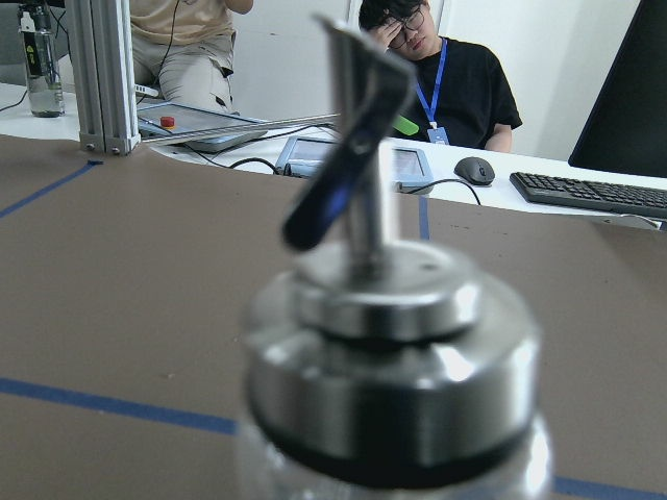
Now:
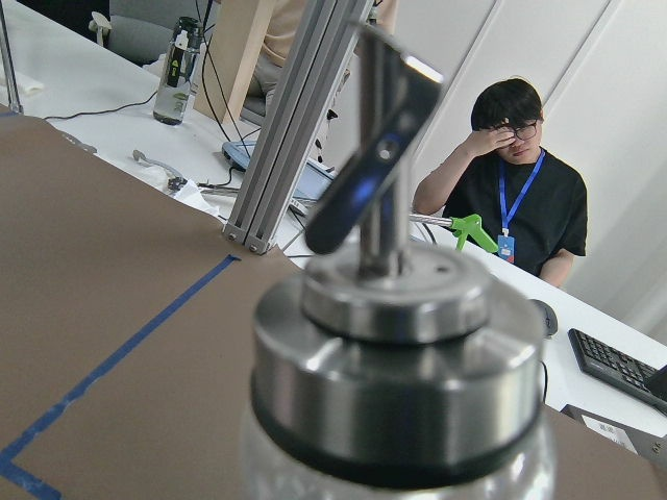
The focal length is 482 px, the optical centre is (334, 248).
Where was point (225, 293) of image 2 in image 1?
[84, 187]
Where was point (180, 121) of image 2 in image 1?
[63, 112]
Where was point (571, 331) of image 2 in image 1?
[512, 175]
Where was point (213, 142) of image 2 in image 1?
hidden
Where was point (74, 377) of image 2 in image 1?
out of view
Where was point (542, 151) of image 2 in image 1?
[443, 39]
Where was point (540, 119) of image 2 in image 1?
[424, 4]
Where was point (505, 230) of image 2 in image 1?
[433, 123]
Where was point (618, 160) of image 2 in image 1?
[531, 36]
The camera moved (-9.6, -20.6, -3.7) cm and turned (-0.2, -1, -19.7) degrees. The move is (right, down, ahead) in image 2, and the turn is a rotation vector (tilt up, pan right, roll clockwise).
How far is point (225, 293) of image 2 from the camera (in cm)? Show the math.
In image 1: (84, 187)
Lens distortion: small
With the camera's turn undone = (84, 187) rotated by (0.2, 1, 19.7) degrees = (129, 107)
Shift in y = 107 - 293 = -186 px
Pixels from centre = 107 - 248 = -141 px
Depth = (focal length * move down - pixels from centre * move ahead) / shift = (482 * (-20.6) - (-141) * (-3.7)) / (-186) = (-9929.2 - 521.7) / (-186) = -10450.9 / (-186) = 56.2 cm
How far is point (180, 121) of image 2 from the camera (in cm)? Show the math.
In image 1: (63, 112)
Lens distortion: small
With the camera's turn undone = (63, 112) rotated by (0.2, 1, 19.7) degrees = (135, 30)
Shift in y = 30 - 121 = -91 px
Pixels from centre = 30 - 248 = -218 px
Depth = (focal length * move down - pixels from centre * move ahead) / shift = (482 * (-20.6) - (-218) * (-3.7)) / (-91) = (-9929.2 - 806.6) / (-91) = -10735.8 / (-91) = 118.0 cm
